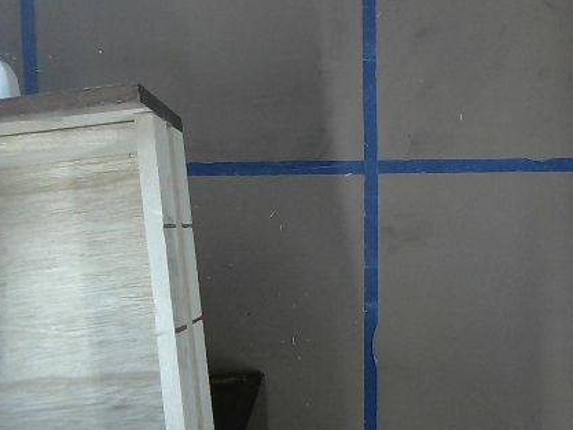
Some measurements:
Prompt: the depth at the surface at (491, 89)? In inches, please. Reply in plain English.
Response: Along the camera's viewing axis, the surface at (491, 89) is 17.8 in out.

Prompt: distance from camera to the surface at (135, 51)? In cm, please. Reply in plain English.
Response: The surface at (135, 51) sits 47.0 cm from the camera.

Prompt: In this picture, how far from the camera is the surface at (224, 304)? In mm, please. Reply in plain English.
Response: The camera is separated from the surface at (224, 304) by 483 mm.

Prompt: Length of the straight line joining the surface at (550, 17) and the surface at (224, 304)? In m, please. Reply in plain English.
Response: distance from the surface at (550, 17) to the surface at (224, 304) is roughly 0.317 m

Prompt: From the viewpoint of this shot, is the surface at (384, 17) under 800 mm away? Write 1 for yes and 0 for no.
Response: 1

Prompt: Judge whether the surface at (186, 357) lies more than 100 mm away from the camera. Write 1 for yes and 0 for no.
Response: 1

